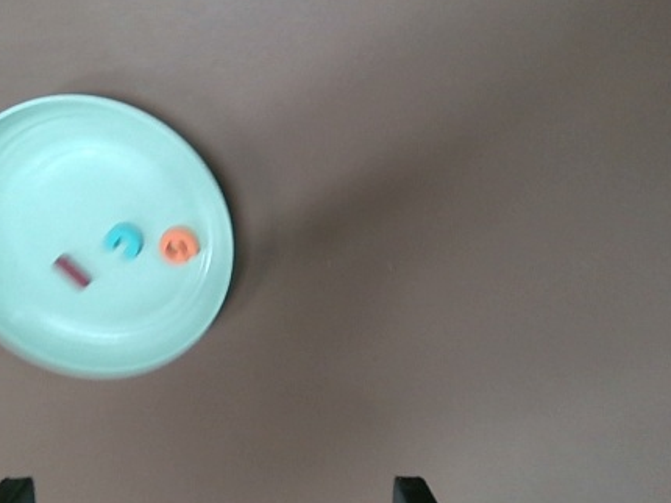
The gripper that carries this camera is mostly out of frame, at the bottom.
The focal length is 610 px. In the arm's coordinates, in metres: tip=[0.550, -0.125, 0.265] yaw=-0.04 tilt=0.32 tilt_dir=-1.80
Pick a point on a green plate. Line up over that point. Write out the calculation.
Green plate: at (31, 178)
Where the gripper would land: (262, 198)
Offset right in the image ≈ -0.154 m
Offset up in the image ≈ 0.016 m
Image right, in the arm's axes = (cos(yaw), sin(yaw)) = (cos(-0.04), sin(-0.04)) = (0.999, -0.040)
Image up, in the arm's axes = (-sin(yaw), cos(yaw)) = (0.040, 0.999)
Move = offset right × image right + offset up × image up = -0.154 × (0.999, -0.040) + 0.016 × (0.040, 0.999) = (-0.153, 0.022) m
Target = tip + move = (0.550, -0.125) + (-0.153, 0.022) = (0.397, -0.103) m
Distance to move = √((-0.153)² + 0.022²) = 0.155 m
Lined up already (within 0.02 m)? 0.155 ≥ 0.02, so no
